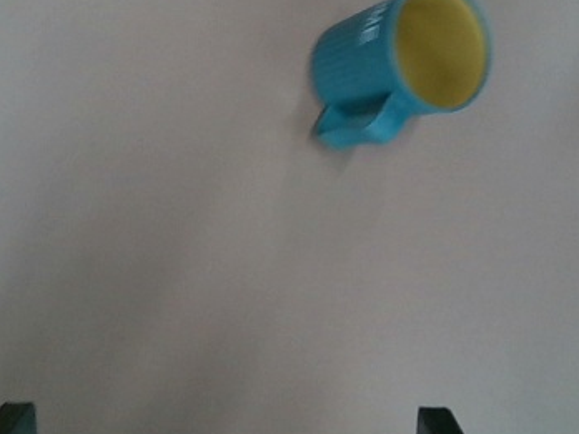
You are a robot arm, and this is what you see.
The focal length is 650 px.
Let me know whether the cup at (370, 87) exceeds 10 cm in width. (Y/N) N
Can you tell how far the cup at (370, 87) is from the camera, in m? In this image, the depth of the cup at (370, 87) is roughly 0.396 m.
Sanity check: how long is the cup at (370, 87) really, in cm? The longest side of the cup at (370, 87) is approximately 11.8 cm.
